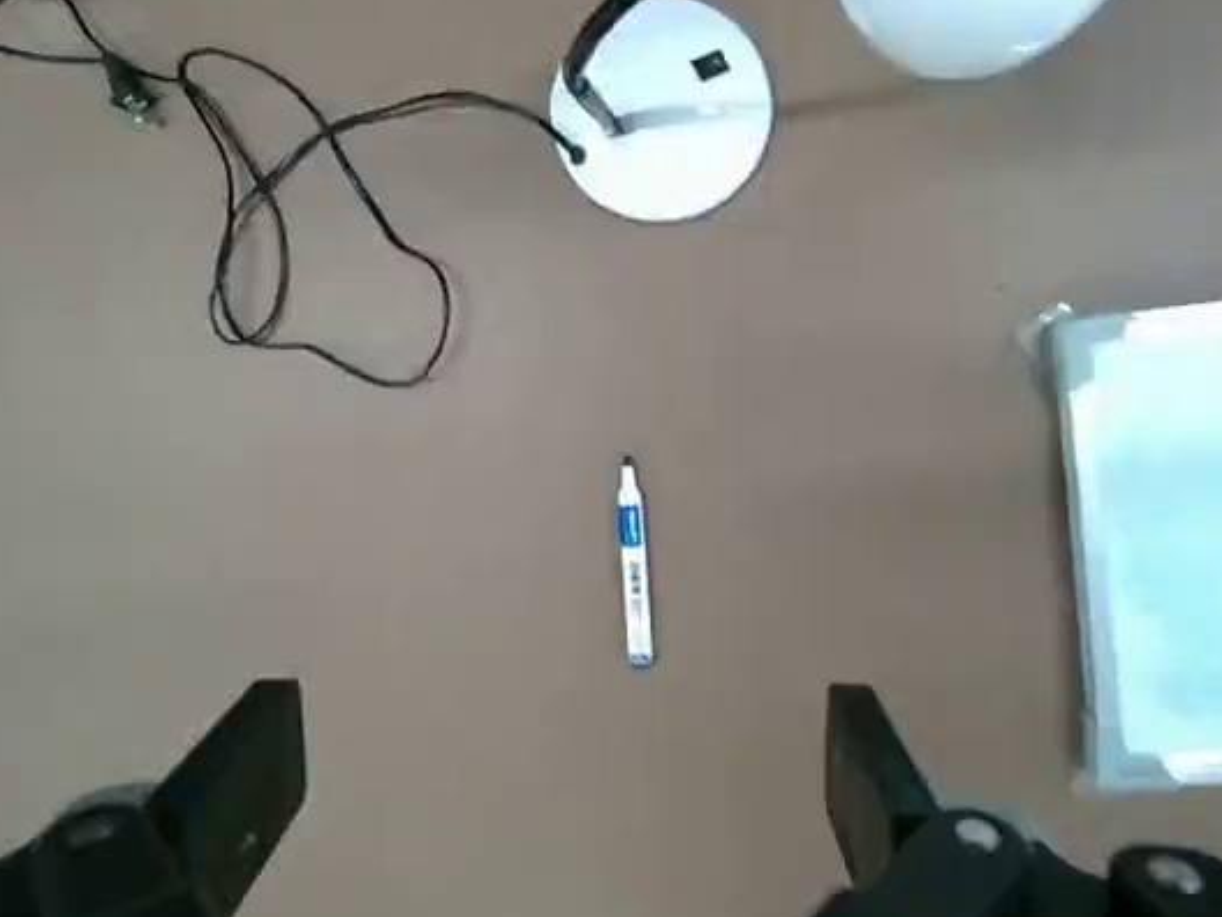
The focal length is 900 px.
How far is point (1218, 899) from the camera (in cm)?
8.5
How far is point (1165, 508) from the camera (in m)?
0.551
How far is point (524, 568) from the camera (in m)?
0.595
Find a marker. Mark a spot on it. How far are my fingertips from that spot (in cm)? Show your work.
Where the fingertips would meet: at (569, 697), depth ≈ 15.6 cm
Marker: at (635, 566), depth ≈ 58.2 cm
Forward = object depth − fingertip depth = 58.2 − 15.6 = 42.6 cm
Right of the fingertips ≈ 2.0 cm
Down from the fingertips ≈ 5.3 cm
Distance = √(forward² + right² + down²) = √(42.6² + 2.0² + 5.3²) = 43.0 cm
